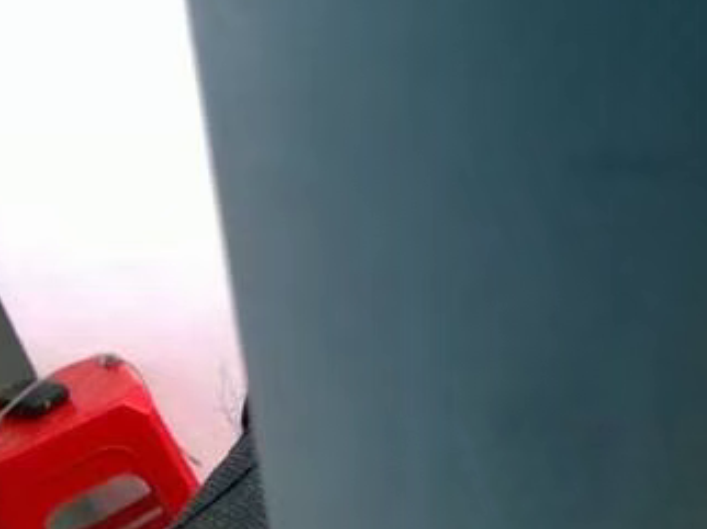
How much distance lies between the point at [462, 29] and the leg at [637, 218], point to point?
1.3 cm.
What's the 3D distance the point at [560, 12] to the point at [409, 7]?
0.7 cm.
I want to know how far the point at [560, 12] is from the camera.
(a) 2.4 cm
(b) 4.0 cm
b
